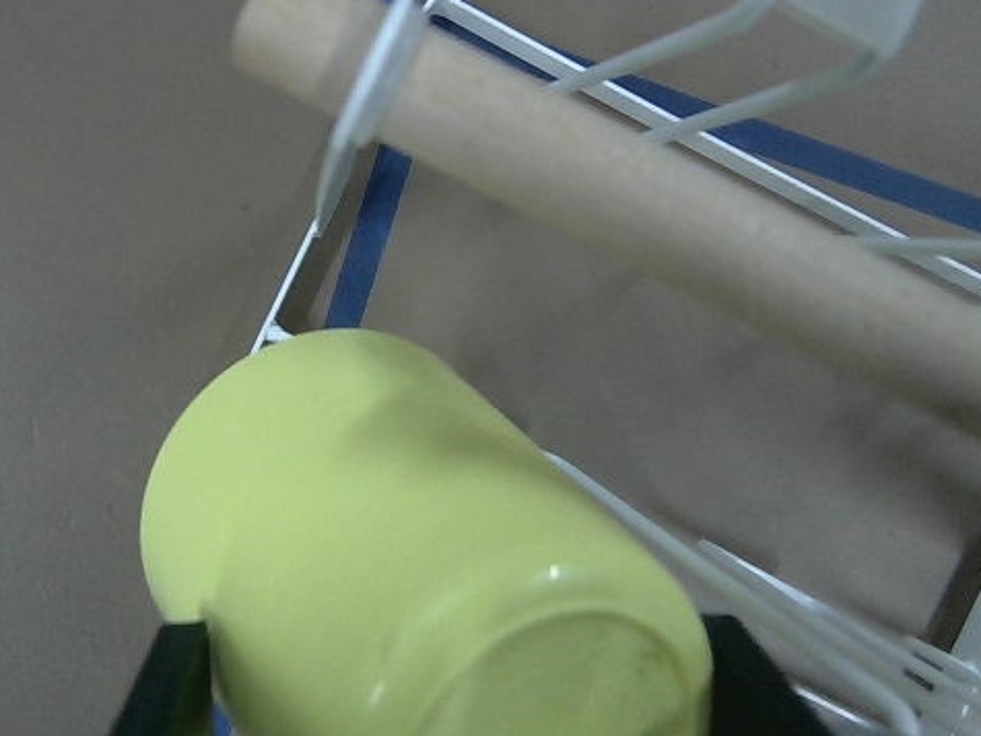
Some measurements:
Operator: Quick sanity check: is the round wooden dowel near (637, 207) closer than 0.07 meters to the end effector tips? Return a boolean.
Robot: false
